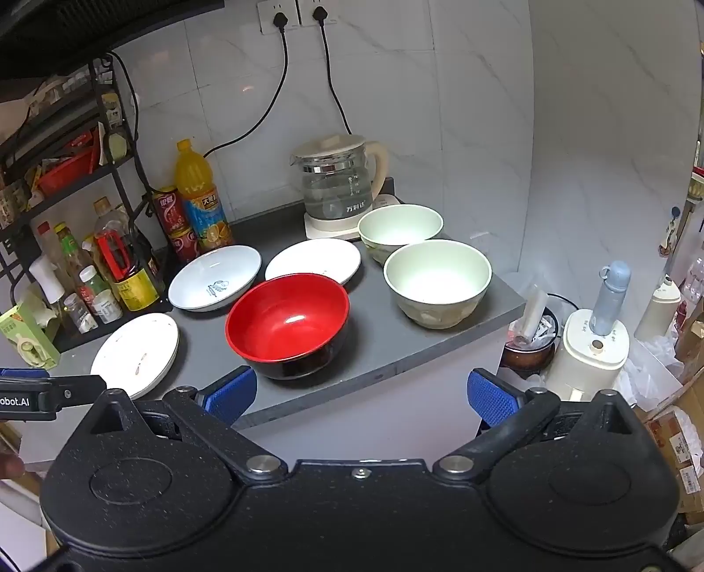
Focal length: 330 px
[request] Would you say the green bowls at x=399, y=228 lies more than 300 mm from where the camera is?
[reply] Yes
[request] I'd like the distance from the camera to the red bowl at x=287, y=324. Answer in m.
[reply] Approximately 0.460 m
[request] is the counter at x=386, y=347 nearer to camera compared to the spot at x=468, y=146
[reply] Yes
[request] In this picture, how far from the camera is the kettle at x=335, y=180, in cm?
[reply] Approximately 58.9 cm
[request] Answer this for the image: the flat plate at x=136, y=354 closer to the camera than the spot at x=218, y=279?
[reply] Yes
